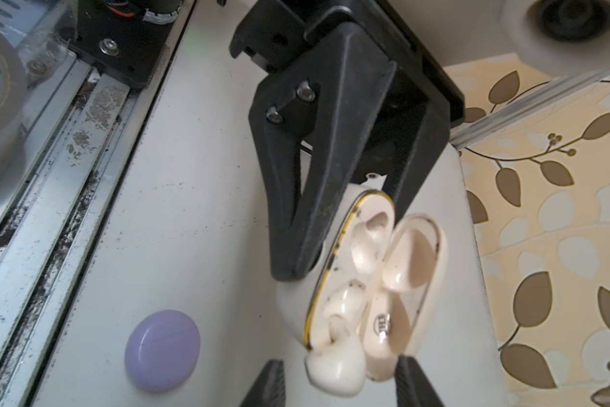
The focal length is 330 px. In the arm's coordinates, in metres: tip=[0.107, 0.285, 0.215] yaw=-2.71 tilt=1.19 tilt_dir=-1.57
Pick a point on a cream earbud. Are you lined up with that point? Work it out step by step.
Cream earbud: pixel (334, 363)
Going straight down, the gripper lands at: (337, 377)
Offset right in the image ≈ -0.003 m
Offset up in the image ≈ 0.003 m
Image right, in the arm's axes = (cos(yaw), sin(yaw)) = (cos(-2.71), sin(-2.71)) = (-0.908, -0.418)
Image up, in the arm's axes = (-sin(yaw), cos(yaw)) = (0.418, -0.908)
Move = offset right × image right + offset up × image up = -0.003 × (-0.908, -0.418) + 0.003 × (0.418, -0.908) = (0.004, -0.001) m
Target = tip + move = (0.107, 0.285) + (0.004, -0.001) = (0.111, 0.284) m
Length of the move = √(0.004² + (-0.001)²) = 0.004 m
Lined up (within 0.02 m)? 0.004 < 0.02, so yes
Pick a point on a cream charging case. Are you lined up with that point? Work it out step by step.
Cream charging case: pixel (356, 311)
Going straight down, the gripper lands at: (337, 377)
Offset right in the image ≈ 0.009 m
Offset up in the image ≈ 0.019 m
Image right, in the arm's axes = (cos(yaw), sin(yaw)) = (cos(-2.71), sin(-2.71)) = (-0.908, -0.418)
Image up, in the arm's axes = (-sin(yaw), cos(yaw)) = (0.418, -0.908)
Move = offset right × image right + offset up × image up = 0.009 × (-0.908, -0.418) + 0.019 × (0.418, -0.908) = (0.000, -0.021) m
Target = tip + move = (0.107, 0.285) + (0.000, -0.021) = (0.107, 0.264) m
Length of the move = √(0.000² + (-0.021)²) = 0.021 m
Lined up (within 0.02 m)? 0.021 ≥ 0.02, so no
